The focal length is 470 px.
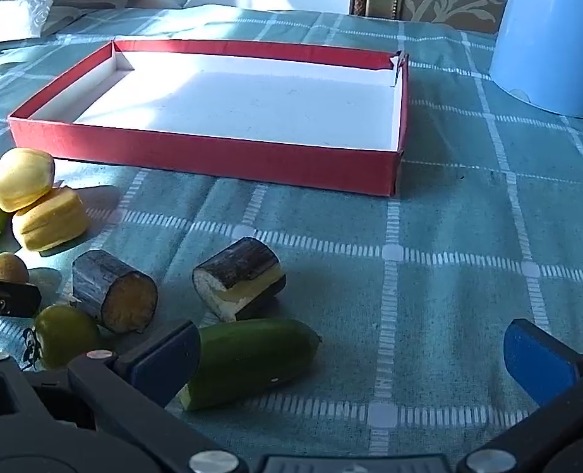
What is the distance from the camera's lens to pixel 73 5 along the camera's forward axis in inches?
23.93

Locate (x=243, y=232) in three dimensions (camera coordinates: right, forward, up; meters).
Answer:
(-0.029, 0.285, 0.002)

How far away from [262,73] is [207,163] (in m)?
0.174

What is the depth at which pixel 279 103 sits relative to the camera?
405mm

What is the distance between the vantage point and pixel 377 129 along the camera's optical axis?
372 mm

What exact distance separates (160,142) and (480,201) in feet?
0.734

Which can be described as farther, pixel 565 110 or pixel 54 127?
pixel 565 110

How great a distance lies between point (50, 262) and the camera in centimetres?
26.3

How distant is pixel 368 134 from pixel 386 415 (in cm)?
23.6

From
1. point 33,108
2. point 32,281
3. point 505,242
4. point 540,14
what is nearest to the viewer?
point 32,281

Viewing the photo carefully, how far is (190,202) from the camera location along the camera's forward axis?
304mm

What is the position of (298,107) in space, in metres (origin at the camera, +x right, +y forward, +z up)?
(0.005, 0.399, 0.111)

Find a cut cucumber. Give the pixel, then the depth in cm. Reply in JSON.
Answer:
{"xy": [251, 359], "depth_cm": 19.2}

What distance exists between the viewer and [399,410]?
0.198 metres

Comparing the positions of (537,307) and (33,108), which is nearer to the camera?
(537,307)

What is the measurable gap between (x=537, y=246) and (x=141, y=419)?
0.908 feet

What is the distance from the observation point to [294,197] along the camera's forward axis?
311 millimetres

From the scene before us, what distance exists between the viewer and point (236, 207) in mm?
301
